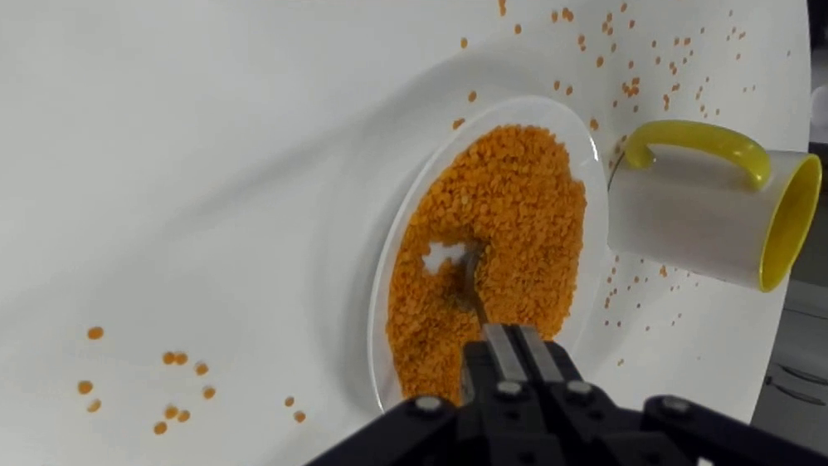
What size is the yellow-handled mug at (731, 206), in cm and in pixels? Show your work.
True size ≈ 12.6 cm
Edge pixels: (613, 172), (808, 229)
Apparent size = √((808 − 613)² + (229 − 172)²) = 203 px
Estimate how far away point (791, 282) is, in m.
1.999
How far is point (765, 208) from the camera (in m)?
0.300
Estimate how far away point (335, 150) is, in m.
0.216
